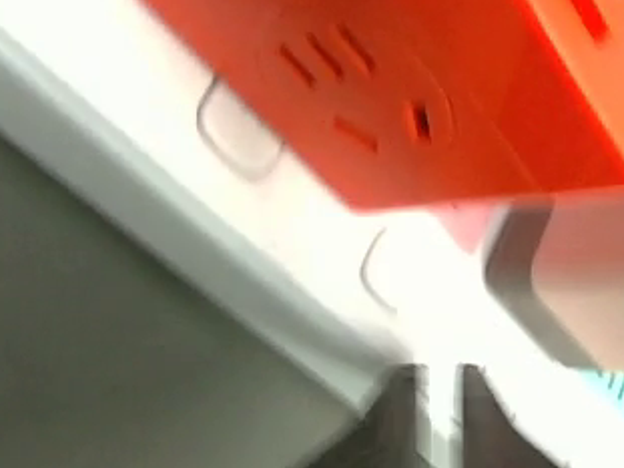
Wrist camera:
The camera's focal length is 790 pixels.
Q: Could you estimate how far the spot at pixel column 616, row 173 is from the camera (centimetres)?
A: 10.0
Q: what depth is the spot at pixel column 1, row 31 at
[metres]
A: 0.111
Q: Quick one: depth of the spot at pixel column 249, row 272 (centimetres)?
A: 13.8
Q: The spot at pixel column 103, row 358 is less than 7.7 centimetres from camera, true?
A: no
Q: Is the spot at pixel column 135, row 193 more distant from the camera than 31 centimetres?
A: no
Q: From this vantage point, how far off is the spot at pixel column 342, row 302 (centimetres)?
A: 14.6
